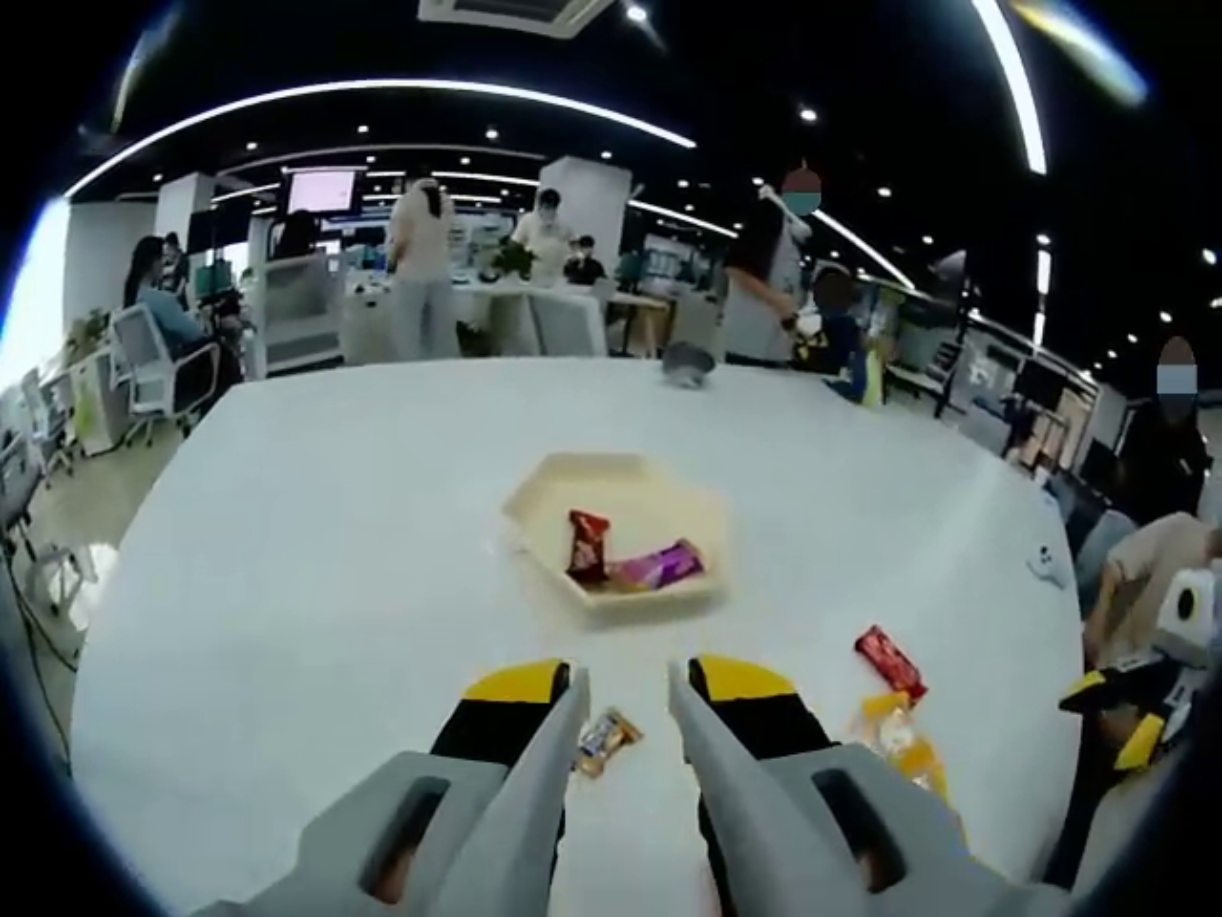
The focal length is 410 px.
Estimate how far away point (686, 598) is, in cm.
31.6
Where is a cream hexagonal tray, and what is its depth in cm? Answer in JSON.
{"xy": [655, 511], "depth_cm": 40.8}
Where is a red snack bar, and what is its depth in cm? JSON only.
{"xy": [587, 562], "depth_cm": 30.6}
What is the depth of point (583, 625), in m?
0.276
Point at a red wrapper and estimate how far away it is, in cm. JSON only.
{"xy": [888, 660], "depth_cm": 25.4}
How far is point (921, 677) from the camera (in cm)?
24.9
